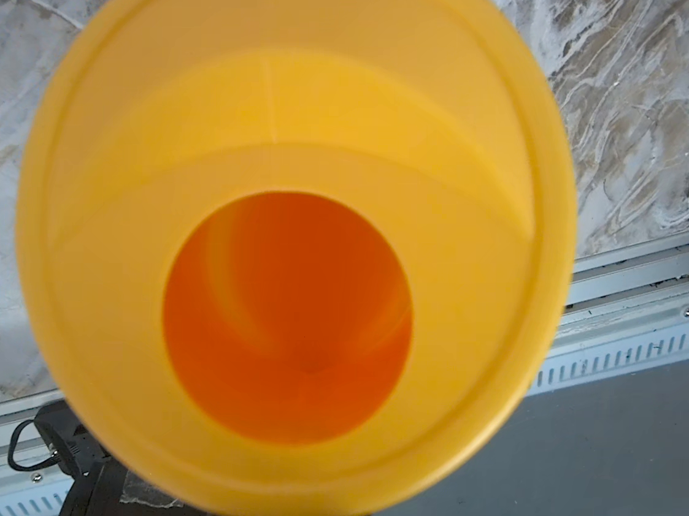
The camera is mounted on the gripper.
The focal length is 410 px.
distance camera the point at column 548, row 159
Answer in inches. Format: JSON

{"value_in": 2.5}

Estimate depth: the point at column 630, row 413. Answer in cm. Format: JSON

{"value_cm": 47.4}

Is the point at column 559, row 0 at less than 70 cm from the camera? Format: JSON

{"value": true}

